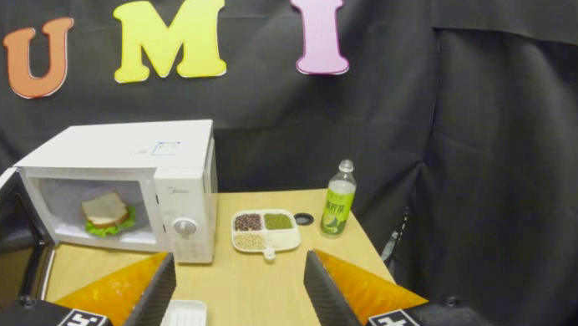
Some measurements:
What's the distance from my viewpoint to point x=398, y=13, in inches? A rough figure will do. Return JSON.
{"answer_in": 28}
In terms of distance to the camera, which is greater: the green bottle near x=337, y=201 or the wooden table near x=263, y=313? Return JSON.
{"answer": "green bottle"}
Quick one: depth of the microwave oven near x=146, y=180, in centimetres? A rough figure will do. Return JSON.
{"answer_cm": 40}
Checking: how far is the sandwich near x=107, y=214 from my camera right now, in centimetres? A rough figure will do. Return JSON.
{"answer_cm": 49}
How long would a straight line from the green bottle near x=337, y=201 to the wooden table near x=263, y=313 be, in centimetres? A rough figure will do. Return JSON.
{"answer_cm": 30}
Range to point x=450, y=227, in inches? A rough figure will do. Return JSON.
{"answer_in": 32}
